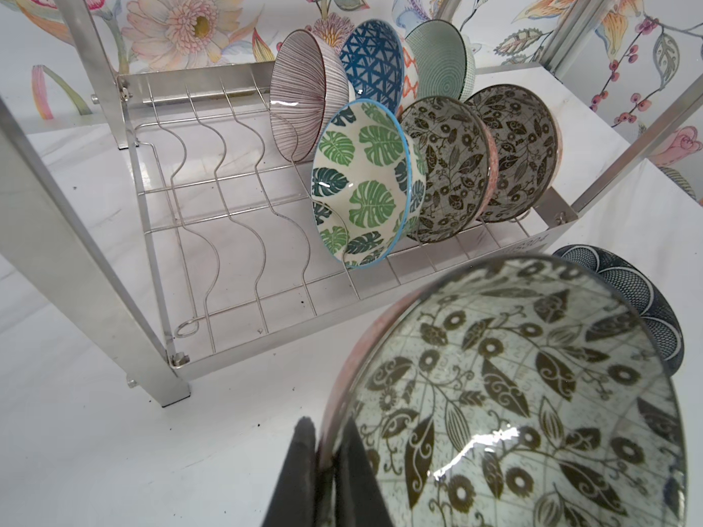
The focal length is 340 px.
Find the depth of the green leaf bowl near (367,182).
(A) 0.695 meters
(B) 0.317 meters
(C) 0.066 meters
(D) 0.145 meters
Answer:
(B)
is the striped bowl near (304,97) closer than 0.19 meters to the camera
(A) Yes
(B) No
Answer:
(B)
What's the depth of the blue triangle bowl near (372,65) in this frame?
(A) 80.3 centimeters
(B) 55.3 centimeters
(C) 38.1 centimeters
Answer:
(C)
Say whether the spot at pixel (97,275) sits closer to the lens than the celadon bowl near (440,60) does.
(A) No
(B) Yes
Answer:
(B)
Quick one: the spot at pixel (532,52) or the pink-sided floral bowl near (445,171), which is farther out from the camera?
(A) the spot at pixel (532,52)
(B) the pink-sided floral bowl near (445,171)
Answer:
(A)
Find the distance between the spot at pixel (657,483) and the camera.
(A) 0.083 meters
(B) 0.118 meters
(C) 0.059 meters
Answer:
(B)
